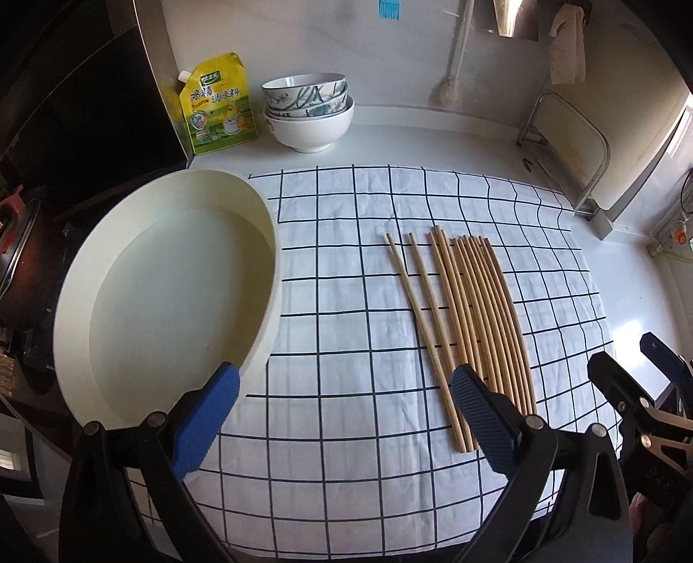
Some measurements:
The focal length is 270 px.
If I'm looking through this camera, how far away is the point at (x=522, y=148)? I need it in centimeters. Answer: ~42.7 cm
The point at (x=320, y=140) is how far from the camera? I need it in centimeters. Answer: ~33.9 cm
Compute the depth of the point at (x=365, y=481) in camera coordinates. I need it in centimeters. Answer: ~18.3 cm
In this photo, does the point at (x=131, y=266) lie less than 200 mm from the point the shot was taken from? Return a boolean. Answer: false
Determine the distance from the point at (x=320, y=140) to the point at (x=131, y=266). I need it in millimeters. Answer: ~310 mm
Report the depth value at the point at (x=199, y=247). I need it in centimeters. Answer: ~26.1 cm
